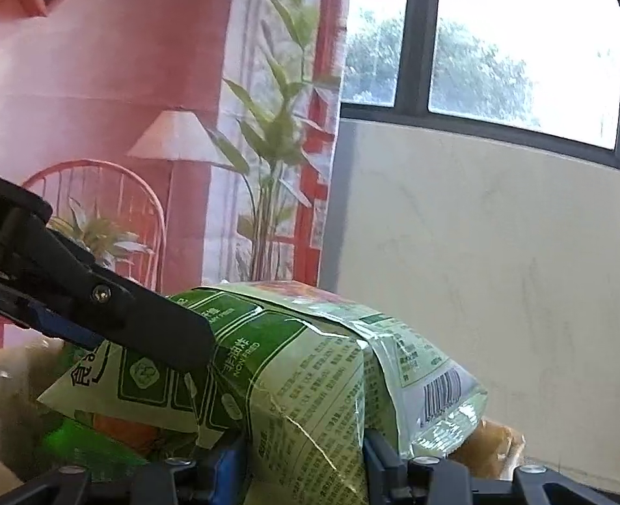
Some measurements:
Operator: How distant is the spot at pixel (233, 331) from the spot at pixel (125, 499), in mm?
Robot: Looks like 67 mm.
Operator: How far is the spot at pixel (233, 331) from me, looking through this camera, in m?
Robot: About 0.139 m from the camera.
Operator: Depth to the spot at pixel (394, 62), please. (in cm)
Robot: 164.2 cm.
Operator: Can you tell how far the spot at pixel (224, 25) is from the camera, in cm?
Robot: The camera is 114.1 cm from the spot at pixel (224, 25).
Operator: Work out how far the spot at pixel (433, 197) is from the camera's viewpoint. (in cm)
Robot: Depth: 153.7 cm.
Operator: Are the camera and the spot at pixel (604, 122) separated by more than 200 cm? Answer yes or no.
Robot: No
